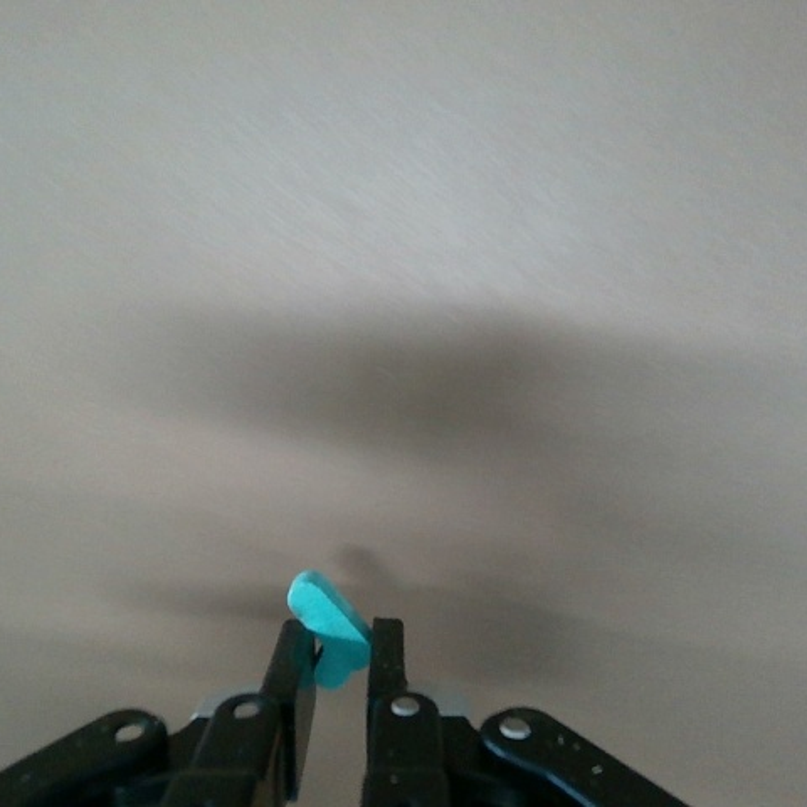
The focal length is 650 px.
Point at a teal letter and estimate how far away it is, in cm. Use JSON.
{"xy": [328, 627], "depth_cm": 15.0}
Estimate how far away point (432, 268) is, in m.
0.172
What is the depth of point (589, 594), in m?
0.185
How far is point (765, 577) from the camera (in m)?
0.180
